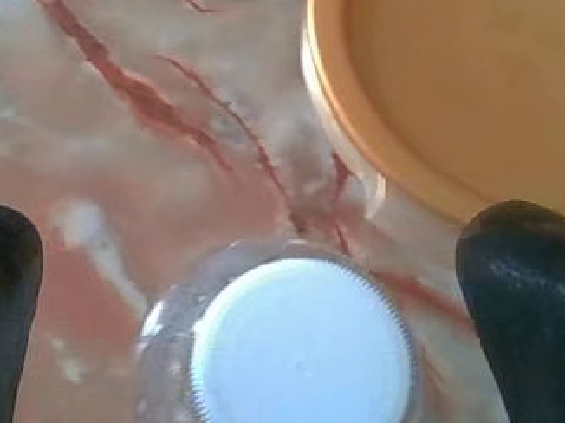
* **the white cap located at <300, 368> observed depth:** 10.8 cm
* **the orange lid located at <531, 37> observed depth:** 21.5 cm
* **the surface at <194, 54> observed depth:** 25.7 cm
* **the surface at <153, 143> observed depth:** 24.4 cm
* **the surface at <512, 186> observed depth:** 19.7 cm
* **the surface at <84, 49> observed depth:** 25.3 cm
